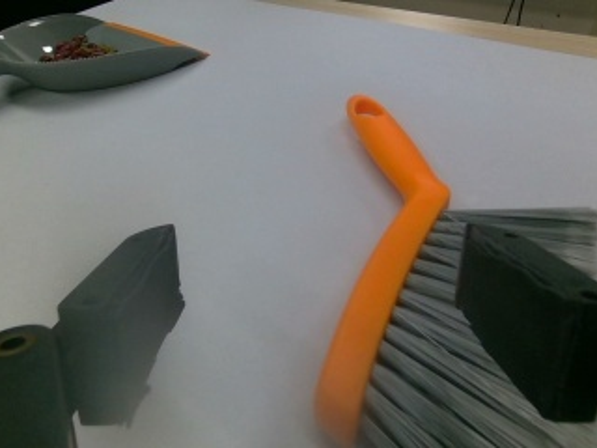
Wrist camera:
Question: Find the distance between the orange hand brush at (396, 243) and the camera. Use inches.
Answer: I'd say 6.9 inches.

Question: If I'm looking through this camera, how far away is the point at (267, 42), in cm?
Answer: The camera is 37.9 centimetres from the point at (267, 42).

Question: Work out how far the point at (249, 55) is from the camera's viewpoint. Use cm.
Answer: About 36.0 centimetres from the camera.

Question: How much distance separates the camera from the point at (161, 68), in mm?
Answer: About 344 millimetres from the camera.

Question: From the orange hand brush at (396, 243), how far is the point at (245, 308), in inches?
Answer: 2.7 inches

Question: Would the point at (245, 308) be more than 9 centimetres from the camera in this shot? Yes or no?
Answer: yes

